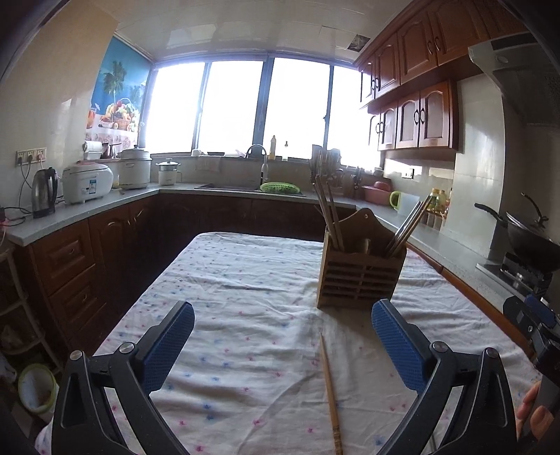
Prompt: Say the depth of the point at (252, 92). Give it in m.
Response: Roughly 1.982 m.

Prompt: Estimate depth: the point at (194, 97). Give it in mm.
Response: I'd estimate 1897 mm.

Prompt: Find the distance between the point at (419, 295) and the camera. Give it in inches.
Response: Depth: 17.5 in.

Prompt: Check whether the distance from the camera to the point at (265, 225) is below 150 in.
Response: Yes.

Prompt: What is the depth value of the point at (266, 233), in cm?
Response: It's about 159.9 cm away.

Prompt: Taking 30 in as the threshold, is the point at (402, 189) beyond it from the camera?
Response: Yes.

